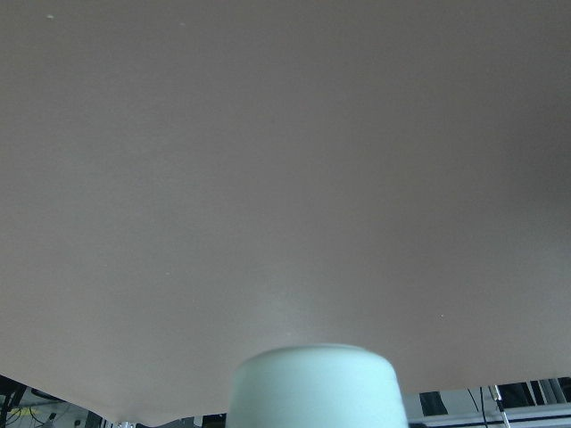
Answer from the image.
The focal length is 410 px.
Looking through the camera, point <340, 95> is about 276 mm away.
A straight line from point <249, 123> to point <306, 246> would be 153 mm long.
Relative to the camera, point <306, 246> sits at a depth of 405 mm.
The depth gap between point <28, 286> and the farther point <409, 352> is 134 mm.
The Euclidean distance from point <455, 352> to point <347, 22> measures 517 mm.
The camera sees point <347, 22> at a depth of 238 mm.
